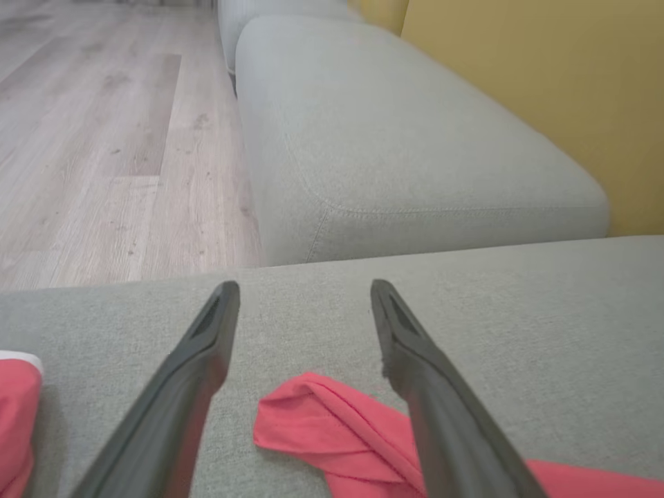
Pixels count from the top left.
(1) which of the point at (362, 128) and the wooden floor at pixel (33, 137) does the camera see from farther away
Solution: wooden floor at pixel (33, 137)
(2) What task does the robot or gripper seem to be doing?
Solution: Probably picking up or handling fabric
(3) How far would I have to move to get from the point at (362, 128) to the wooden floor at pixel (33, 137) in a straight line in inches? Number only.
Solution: 46.4
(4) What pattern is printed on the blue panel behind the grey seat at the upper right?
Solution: The panel is yellow, not blue, and looks plain.
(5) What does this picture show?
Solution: Two dark gripper fingers reach over a grey upholstered surface with reddish-pink fabric on it, with a sofa-like seat, a yellow panel and a wood-look floor behind.
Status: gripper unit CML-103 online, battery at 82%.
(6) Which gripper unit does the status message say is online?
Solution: CML-103
